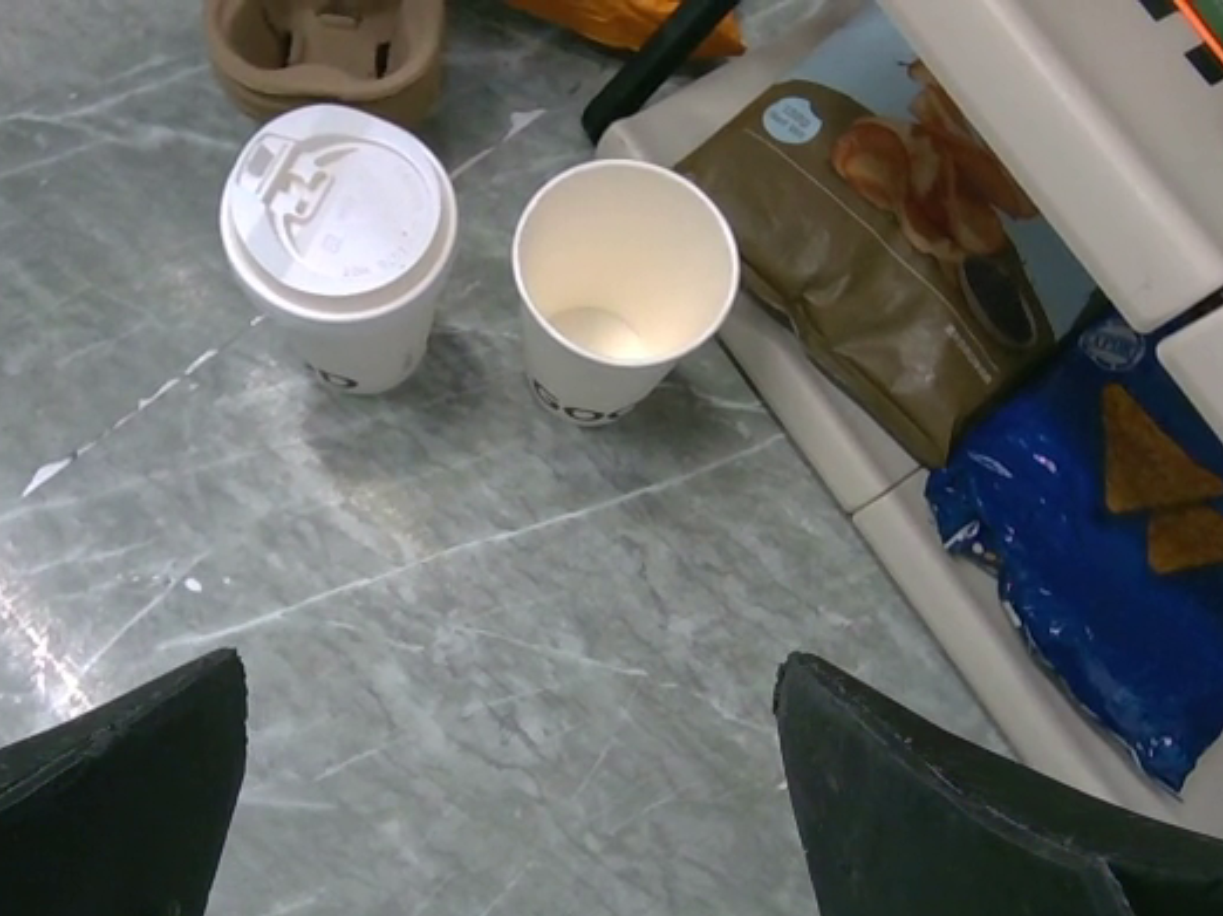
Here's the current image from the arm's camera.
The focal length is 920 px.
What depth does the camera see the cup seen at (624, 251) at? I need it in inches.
16.2 inches
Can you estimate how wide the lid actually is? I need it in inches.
3.2 inches
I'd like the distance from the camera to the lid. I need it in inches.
13.5 inches
